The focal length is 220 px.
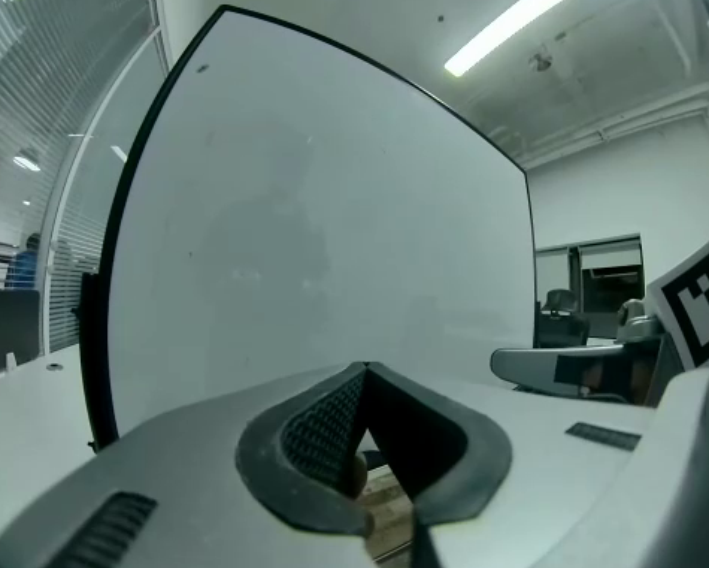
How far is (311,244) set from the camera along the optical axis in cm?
31.6

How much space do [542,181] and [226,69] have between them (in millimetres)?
3190

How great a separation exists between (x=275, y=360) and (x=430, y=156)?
0.492 meters

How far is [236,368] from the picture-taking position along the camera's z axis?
0.271 m

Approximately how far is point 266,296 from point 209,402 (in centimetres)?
15.5

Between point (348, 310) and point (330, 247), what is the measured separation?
9.9 centimetres

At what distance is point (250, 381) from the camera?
278 millimetres

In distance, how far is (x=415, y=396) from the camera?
80 millimetres

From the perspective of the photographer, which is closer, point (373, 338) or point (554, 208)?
point (373, 338)

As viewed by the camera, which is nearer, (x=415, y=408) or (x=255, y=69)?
(x=415, y=408)

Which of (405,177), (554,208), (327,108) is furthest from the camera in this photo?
(554,208)

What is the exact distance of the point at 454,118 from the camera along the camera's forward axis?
18.81 inches

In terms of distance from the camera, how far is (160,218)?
22.3 centimetres

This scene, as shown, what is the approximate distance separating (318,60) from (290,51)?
57 millimetres

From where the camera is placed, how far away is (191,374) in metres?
0.245

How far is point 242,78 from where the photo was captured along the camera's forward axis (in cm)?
24.9

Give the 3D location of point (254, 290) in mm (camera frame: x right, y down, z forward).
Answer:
(-129, 11, 282)

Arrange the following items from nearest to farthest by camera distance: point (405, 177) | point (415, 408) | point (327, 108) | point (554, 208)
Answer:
1. point (415, 408)
2. point (327, 108)
3. point (405, 177)
4. point (554, 208)

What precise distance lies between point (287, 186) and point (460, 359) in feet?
1.591

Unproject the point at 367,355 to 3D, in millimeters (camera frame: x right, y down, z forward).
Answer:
(21, 115, 361)

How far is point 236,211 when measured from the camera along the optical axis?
0.876ft

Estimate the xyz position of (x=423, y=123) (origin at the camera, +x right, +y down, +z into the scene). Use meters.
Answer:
(0.155, -0.366, 0.422)

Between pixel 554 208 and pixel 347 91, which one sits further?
pixel 554 208
